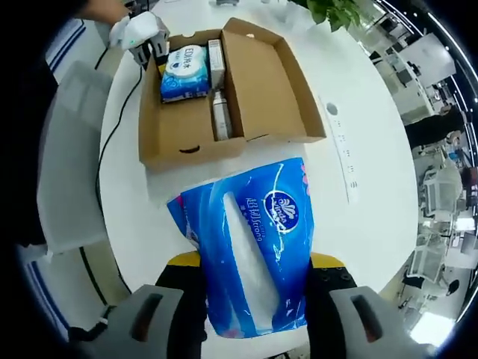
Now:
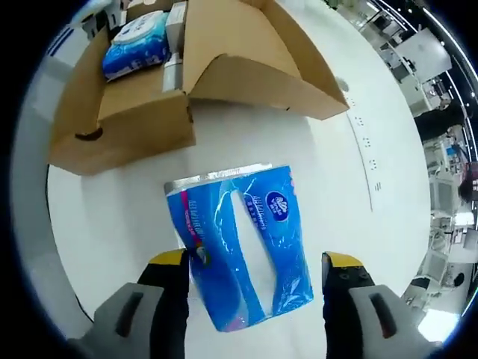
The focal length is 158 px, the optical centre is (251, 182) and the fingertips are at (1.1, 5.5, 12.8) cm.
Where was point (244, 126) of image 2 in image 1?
[261, 146]
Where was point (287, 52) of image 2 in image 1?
[292, 93]
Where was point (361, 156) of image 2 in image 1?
[340, 164]
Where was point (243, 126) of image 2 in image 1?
[260, 146]
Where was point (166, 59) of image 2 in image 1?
[210, 93]
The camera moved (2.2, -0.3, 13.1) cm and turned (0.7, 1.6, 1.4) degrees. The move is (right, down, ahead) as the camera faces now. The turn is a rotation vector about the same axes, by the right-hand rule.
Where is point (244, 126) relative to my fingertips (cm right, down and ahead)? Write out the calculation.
In image 1: (261, 146)
Lens distortion: small
Without the rotation = (261, 146) rotated by (-0.7, -1.6, -1.4) degrees = (256, 148)
Shift in y = 148 - 126 = 22 px
Pixels from centre = 148 - 182 = -34 px
Depth = (focal length * move down - pixels from centre * move ahead) / shift = (158 * (-0.3) - (-34) * 13.1) / 22 = (-47.4 - (-445.4)) / 22 = 398 / 22 = 18.1 cm
Right of the camera ~ -0.8 cm
Down from the camera ~ -6.7 cm
From the fingertips = (right, down, depth) - fingertips = (-0.8, -6.7, 18.1) - (1.1, 5.5, 12.8) = (-1.9, -12.2, 5.3) cm
Would the fingertips close on that exact spot? no
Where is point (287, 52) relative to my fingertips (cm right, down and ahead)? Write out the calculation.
In image 1: (292, 93)
Lens distortion: too large to triangulate
Depth ~ 15.8 cm
Right of the camera ~ 4.9 cm
Down from the camera ~ -17.9 cm
From the fingertips = (right, down, depth) - fingertips = (4.9, -17.9, 15.8) - (1.1, 5.5, 12.8) = (3.8, -23.4, 3.0) cm
Would the fingertips close on that exact spot? no
